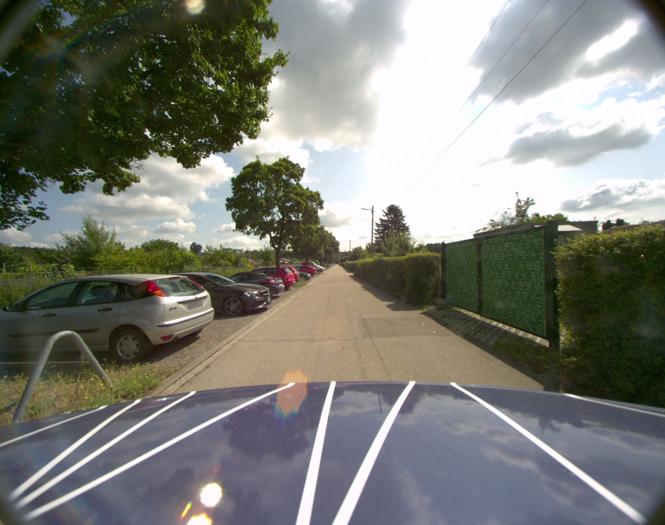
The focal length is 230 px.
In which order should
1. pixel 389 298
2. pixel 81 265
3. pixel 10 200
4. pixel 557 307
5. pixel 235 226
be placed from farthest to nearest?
pixel 81 265
pixel 235 226
pixel 389 298
pixel 10 200
pixel 557 307

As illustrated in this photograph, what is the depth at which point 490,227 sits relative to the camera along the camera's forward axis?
15.6 meters

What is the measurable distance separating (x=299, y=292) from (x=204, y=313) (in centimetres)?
896

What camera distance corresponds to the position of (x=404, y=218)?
62726 millimetres

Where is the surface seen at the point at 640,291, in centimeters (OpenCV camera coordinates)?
(269, 23, 205)

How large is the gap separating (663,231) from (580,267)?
37.0 feet

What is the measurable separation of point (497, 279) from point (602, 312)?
3.21 metres

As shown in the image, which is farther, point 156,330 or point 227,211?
point 227,211

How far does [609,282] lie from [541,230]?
23.1 feet

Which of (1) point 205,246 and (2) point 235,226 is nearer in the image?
(2) point 235,226

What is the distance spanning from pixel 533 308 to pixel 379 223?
60049 millimetres

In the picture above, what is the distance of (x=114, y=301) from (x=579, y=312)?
6.50m

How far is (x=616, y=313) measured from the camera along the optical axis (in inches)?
86.0

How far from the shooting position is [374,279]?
16.1 m

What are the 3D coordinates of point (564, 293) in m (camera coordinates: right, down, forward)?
(2.50, 0.31, 2.54)

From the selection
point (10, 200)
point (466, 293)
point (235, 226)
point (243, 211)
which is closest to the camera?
point (10, 200)

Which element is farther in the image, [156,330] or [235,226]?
[235,226]

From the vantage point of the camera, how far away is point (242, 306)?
720cm

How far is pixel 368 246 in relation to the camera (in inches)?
2603

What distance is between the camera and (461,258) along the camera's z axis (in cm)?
681

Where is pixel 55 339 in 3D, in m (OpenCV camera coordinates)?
(-4.50, 1.19, 3.77)

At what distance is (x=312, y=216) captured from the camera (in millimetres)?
16991

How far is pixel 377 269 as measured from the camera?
15.4 meters
